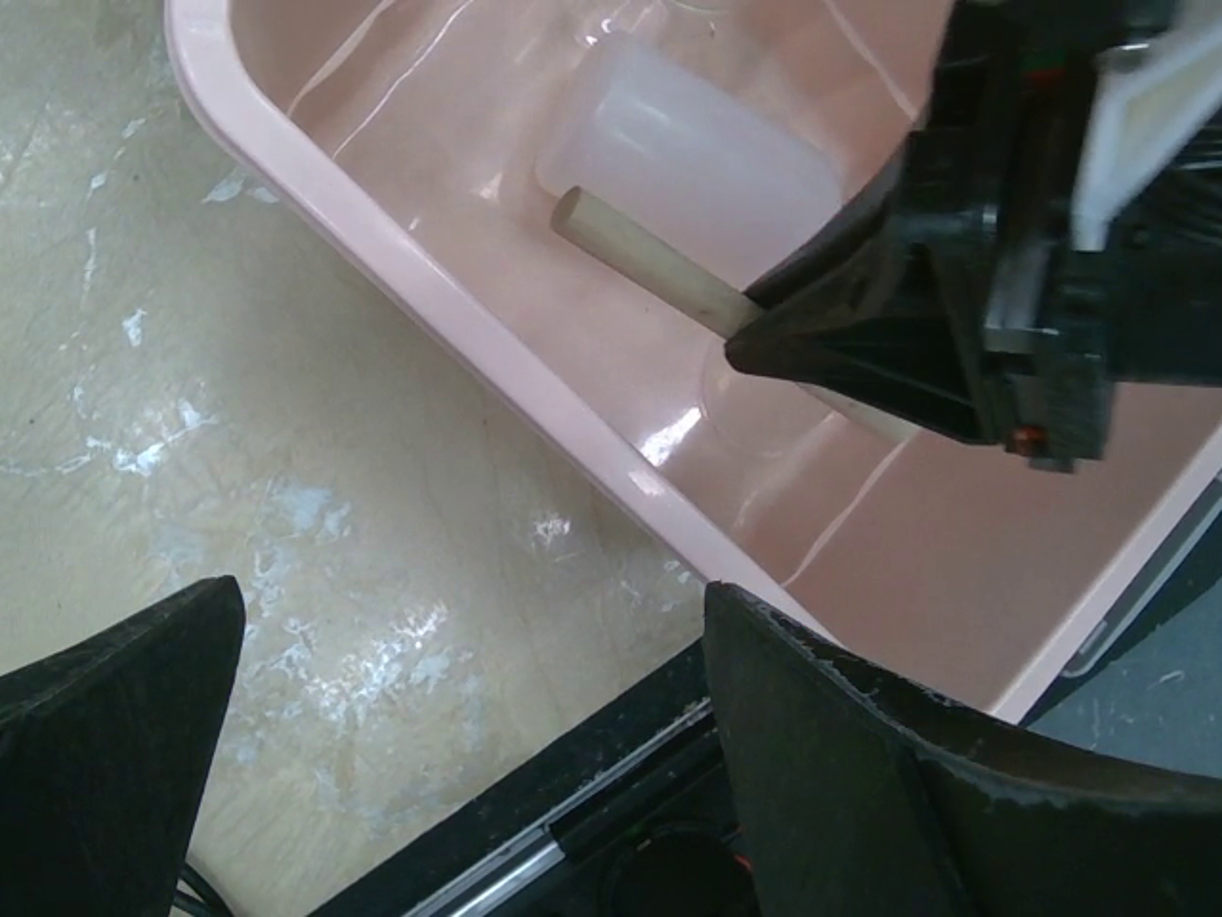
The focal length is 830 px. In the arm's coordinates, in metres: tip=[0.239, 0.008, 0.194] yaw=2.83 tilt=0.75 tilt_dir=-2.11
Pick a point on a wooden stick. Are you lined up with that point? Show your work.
Wooden stick: at (615, 239)
Going straight down, the gripper lands at: (392, 470)
Error right in the picture ~ 0.056 m
Error up in the picture ~ 0.077 m
Picture right, in the arm's axes = (cos(yaw), sin(yaw)) = (cos(2.83), sin(2.83)) = (-0.952, 0.307)
Picture up, in the arm's axes = (-sin(yaw), cos(yaw)) = (-0.307, -0.952)
Move = error right * picture right + error up * picture up = 0.056 * (-0.952, 0.307) + 0.077 * (-0.307, -0.952) = (-0.077, -0.056) m
New position = tip + move = (0.239, 0.008) + (-0.077, -0.056) = (0.162, -0.048) m
Length of the move = sqrt((-0.077)**2 + (-0.056)**2) = 0.095 m
Lined up (within 0.02 m)? 0.095 >= 0.02, so no
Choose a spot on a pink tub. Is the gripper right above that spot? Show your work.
Pink tub: at (957, 558)
Going straight down, the gripper lands at: (392, 470)
Error right in the picture ~ 0.187 m
Error up in the picture ~ -0.024 m
Picture right, in the arm's axes = (cos(yaw), sin(yaw)) = (cos(2.83), sin(2.83)) = (-0.952, 0.307)
Picture up, in the arm's axes = (-sin(yaw), cos(yaw)) = (-0.307, -0.952)
Move = error right * picture right + error up * picture up = 0.187 * (-0.952, 0.307) + (-0.024) * (-0.307, -0.952) = (-0.171, 0.080) m
New position = tip + move = (0.239, 0.008) + (-0.171, 0.080) = (0.068, 0.088) m
Length of the move = sqrt((-0.171)**2 + 0.080**2) = 0.189 m
Lined up (within 0.02 m)? 0.189 >= 0.02, so no
